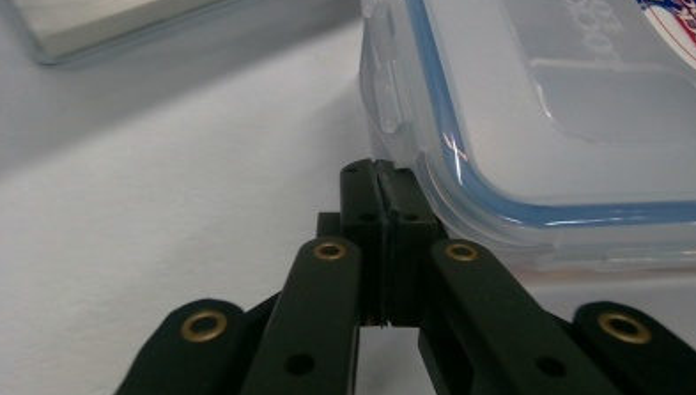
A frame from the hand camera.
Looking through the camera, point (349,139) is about 162 millimetres away.
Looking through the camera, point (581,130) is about 179 millimetres away.
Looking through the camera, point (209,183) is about 143 millimetres away.
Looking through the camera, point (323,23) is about 194 millimetres away.
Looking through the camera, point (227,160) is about 149 millimetres away.
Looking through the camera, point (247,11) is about 190 millimetres away.
